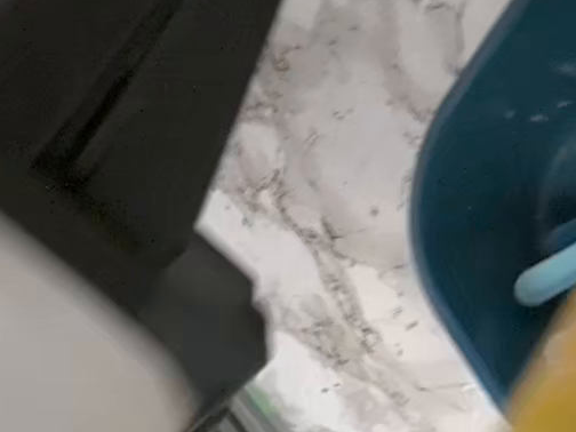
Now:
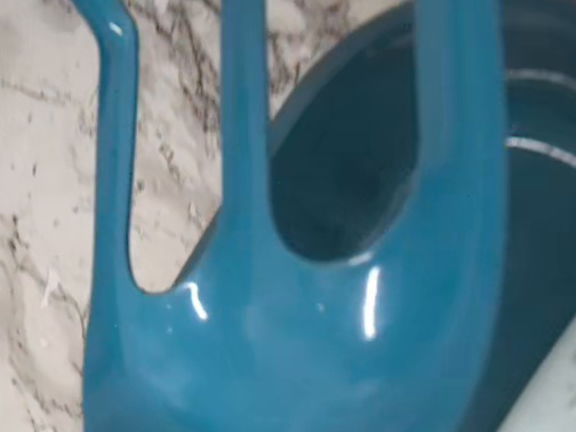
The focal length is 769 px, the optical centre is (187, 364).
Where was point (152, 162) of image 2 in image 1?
out of view
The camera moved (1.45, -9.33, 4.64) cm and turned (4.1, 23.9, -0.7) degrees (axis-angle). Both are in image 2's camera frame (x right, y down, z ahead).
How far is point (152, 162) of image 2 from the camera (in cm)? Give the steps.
In image 1: out of view, so can't triangulate
Depth by eye ≈ 28.5 cm
